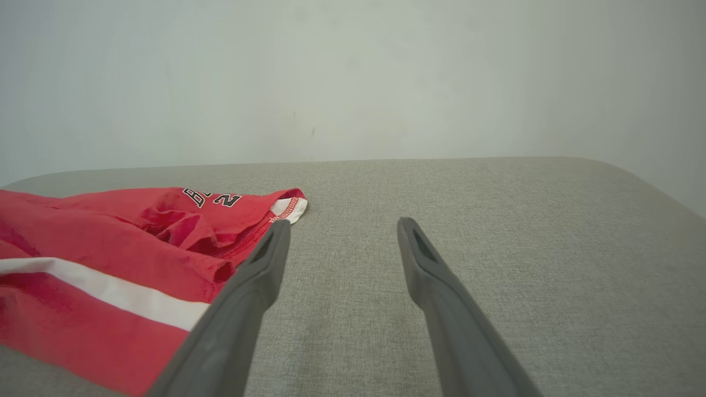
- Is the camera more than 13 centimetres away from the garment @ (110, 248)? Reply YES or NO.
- YES.
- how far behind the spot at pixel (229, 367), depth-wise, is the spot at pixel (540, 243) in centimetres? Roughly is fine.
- 16 centimetres.
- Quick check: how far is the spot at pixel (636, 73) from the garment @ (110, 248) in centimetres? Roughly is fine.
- 77 centimetres.
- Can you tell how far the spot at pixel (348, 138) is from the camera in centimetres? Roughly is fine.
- 55 centimetres.
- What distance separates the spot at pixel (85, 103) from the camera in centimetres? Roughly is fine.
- 55 centimetres.
